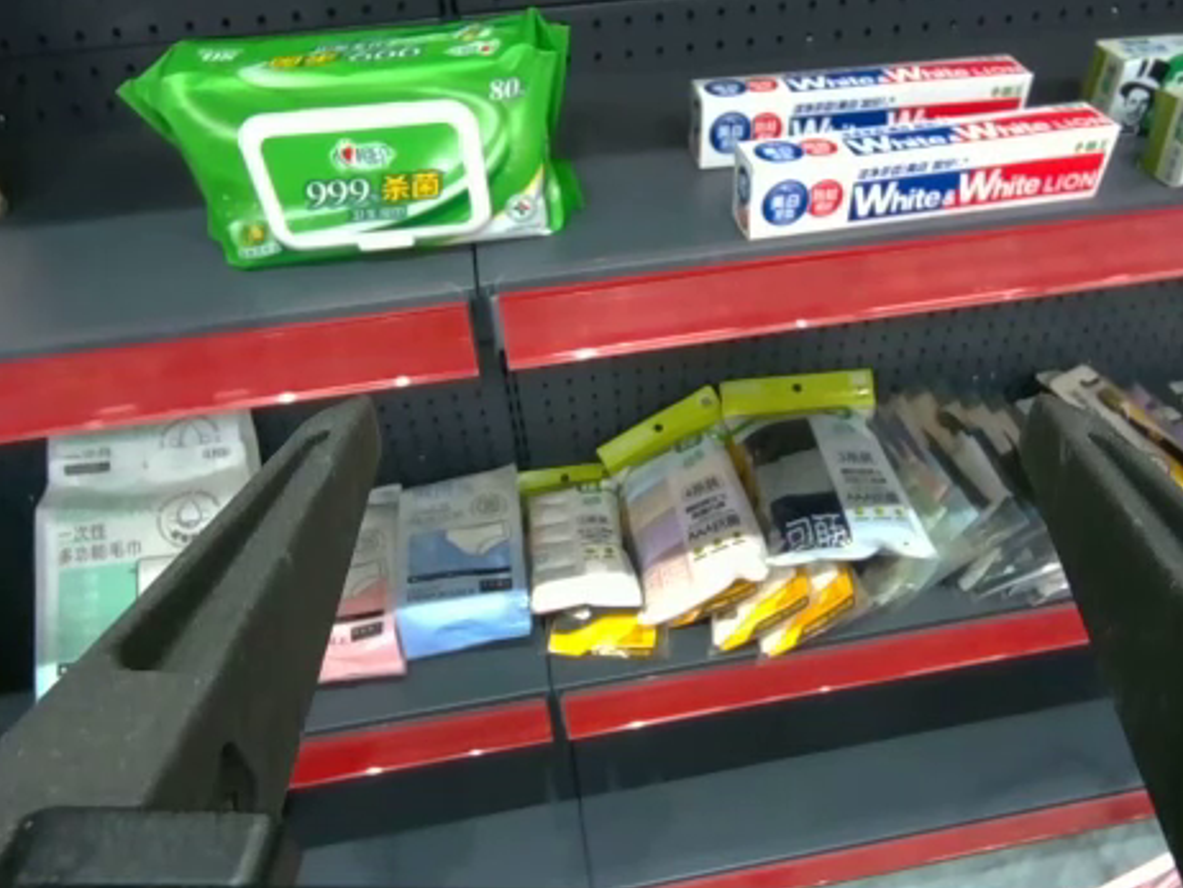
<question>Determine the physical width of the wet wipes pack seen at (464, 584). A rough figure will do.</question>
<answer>The wet wipes pack seen at (464, 584): about 11 centimetres.</answer>
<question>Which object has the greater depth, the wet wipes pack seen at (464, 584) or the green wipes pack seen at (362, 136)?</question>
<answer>Looks like the wet wipes pack.</answer>
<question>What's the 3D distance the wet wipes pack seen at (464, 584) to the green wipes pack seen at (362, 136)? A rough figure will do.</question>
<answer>roughly 43 centimetres</answer>
